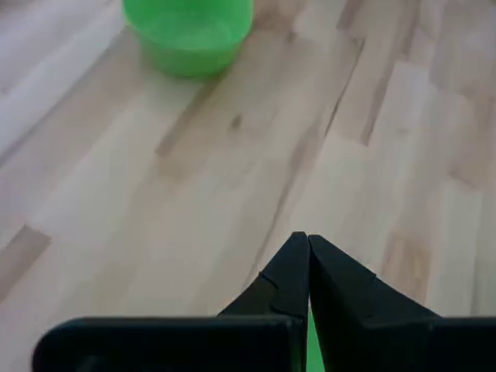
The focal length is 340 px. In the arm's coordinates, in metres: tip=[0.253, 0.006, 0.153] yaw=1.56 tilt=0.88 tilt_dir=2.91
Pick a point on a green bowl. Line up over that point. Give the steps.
Green bowl: at (192, 31)
Spot straight below the gripper: (238, 315)
Offset right in the image ≈ -0.064 m
Offset up in the image ≈ 0.268 m
Image right, in the arm's axes = (cos(yaw), sin(yaw)) = (cos(1.56), sin(1.56)) = (0.011, 1.000)
Image up, in the arm's axes = (-sin(yaw), cos(yaw)) = (-1.000, 0.011)
Move = offset right * image right + offset up * image up = -0.064 * (0.011, 1.000) + 0.268 * (-1.000, 0.011) = (-0.269, -0.061) m
Goal = tip + move = (0.253, 0.006) + (-0.269, -0.061) = (-0.016, -0.055) m
Distance to move = sqrt((-0.269)^2 + (-0.061)^2) = 0.276 m
Lined up before the move (within 0.02 m)? 0.276 >= 0.02, so no
